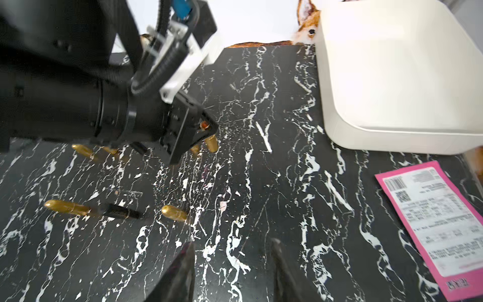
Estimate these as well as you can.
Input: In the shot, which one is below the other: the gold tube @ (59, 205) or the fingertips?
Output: the fingertips
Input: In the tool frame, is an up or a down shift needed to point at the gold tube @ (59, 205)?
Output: down
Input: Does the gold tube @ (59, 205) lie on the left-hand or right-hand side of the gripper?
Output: left
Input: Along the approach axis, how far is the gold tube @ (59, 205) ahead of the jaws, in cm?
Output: 16.4 cm
